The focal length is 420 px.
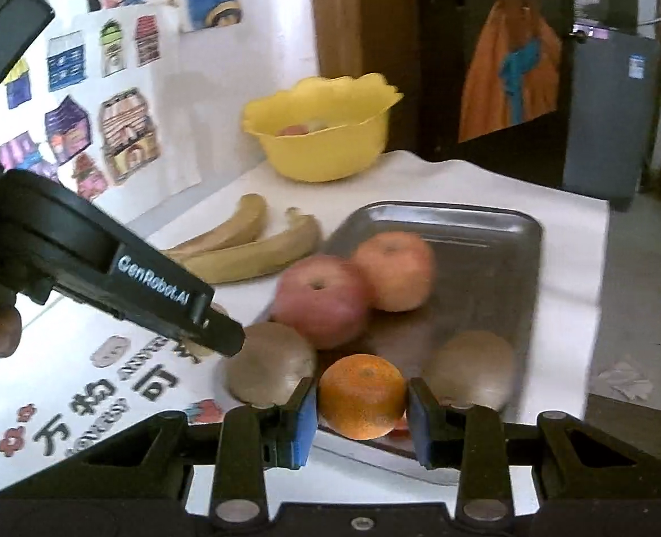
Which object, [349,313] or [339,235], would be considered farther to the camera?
[339,235]

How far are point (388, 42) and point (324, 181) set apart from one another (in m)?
0.308

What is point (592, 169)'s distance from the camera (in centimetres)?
160.9

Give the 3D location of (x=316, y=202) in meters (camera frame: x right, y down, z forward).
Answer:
(-0.018, -0.081, 0.521)

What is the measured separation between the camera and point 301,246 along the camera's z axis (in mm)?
407

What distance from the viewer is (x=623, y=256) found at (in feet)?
4.514

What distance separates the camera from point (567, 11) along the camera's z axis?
3.409ft

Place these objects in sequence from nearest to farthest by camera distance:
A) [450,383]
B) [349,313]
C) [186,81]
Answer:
[450,383] < [349,313] < [186,81]

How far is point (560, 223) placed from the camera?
42.9 centimetres

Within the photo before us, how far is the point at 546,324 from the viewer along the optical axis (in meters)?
0.301

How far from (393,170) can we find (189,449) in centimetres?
54.0

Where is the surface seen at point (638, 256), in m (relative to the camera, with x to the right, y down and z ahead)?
(1.223, -0.062, 1.368)

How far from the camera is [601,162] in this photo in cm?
157.6

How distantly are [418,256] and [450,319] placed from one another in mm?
57

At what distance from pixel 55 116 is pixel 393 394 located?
0.434 m

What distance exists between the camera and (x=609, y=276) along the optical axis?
1.293m

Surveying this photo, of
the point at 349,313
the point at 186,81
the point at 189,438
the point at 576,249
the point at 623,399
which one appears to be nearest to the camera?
the point at 189,438

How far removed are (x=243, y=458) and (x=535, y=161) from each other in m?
1.393

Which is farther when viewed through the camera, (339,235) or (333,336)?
(339,235)

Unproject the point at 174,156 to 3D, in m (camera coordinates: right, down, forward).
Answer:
(-0.205, -0.147, 0.517)

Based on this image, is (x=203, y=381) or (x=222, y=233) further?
(x=222, y=233)

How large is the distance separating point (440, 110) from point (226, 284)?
65.9 centimetres

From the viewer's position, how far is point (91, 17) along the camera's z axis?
1.154ft
